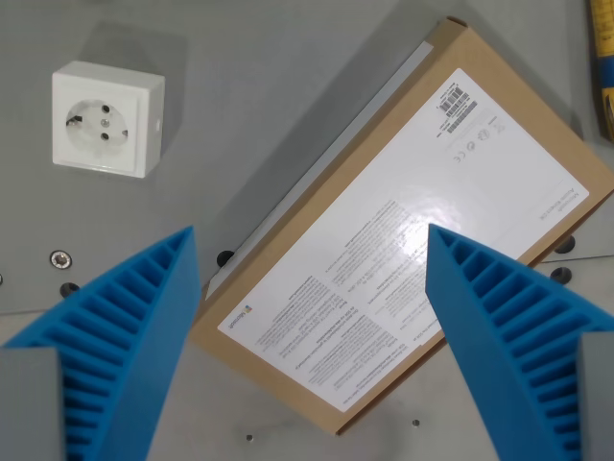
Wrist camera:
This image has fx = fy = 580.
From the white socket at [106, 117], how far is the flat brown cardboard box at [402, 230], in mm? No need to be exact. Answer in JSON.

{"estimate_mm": 216}

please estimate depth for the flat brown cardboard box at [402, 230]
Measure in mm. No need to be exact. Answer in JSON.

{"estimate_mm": 402}

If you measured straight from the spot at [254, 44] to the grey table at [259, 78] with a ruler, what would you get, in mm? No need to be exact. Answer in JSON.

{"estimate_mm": 23}

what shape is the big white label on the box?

a rectangle

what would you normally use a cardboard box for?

it's normally used for packing, storing or shipping things.

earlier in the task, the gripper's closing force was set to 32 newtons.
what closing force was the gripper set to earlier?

the closing force was set to 32 newtons.

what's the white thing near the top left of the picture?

it's a white power socket in a surface-mount housing.

